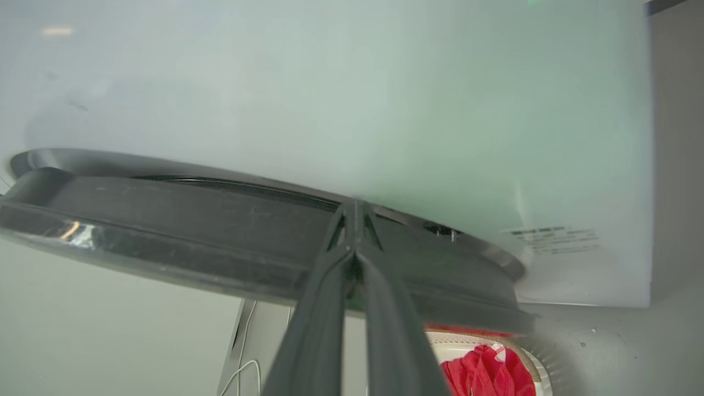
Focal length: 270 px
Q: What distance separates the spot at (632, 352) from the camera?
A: 16.1 inches
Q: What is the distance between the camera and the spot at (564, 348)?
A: 18.7 inches
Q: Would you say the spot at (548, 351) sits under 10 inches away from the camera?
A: No
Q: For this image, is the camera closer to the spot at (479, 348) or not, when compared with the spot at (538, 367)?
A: No
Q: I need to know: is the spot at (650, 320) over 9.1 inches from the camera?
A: Yes
